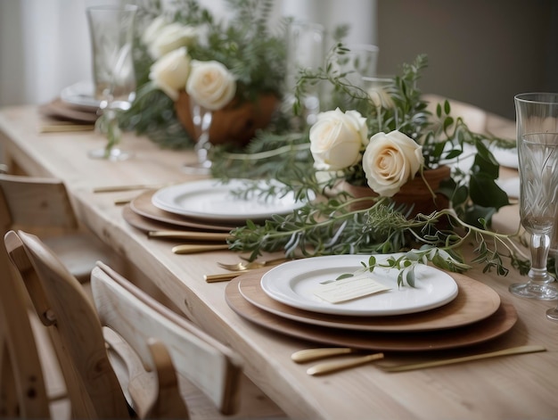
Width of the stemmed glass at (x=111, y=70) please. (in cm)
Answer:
7.0 centimeters
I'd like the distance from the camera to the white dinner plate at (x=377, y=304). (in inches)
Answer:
51.6 inches
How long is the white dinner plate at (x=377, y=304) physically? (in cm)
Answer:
21.5 centimeters
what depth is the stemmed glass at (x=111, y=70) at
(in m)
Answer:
2.208 meters
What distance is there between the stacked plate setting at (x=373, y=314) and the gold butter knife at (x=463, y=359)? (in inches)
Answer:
4.1 inches
